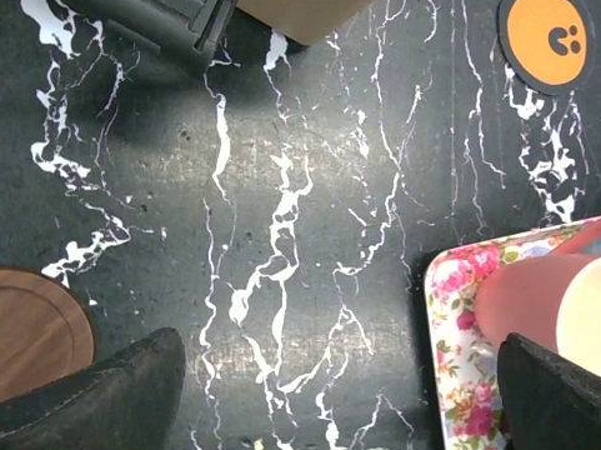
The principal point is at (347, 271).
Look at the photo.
Input: where's the pink cup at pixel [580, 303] relative to the fingertips? xyz in mm, axes x right, y down, z forward
Output: (134, 0, 155)
